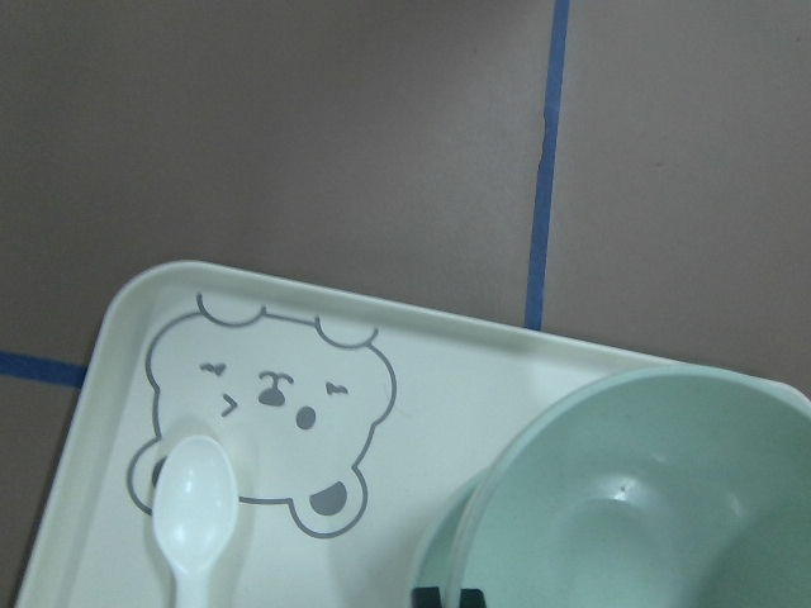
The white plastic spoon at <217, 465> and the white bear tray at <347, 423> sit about 5.9 centimetres from each other.
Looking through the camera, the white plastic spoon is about 25.1 centimetres away.
